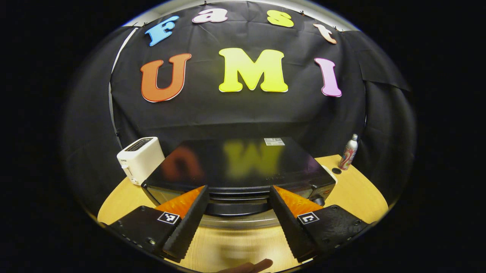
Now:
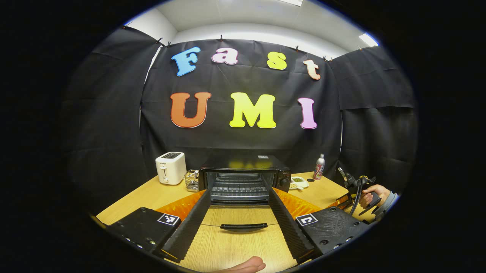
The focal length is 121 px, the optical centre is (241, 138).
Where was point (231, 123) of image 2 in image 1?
[222, 87]
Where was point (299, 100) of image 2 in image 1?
[316, 60]
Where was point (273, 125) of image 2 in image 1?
[284, 88]
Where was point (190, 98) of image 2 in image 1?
[163, 64]
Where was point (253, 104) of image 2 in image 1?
[253, 60]
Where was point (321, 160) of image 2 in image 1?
[353, 143]
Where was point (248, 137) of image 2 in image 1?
[248, 106]
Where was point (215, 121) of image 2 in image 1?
[198, 88]
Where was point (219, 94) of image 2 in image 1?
[202, 53]
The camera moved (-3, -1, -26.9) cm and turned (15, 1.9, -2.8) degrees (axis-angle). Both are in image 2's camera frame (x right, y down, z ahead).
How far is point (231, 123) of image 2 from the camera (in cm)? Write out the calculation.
Match in image 1: (222, 87)
Lens distortion: too large to triangulate
Estimated depth ≈ 83.3 cm
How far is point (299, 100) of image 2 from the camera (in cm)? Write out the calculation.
Match in image 1: (316, 60)
Lens distortion: too large to triangulate
Estimated depth ≈ 86.4 cm
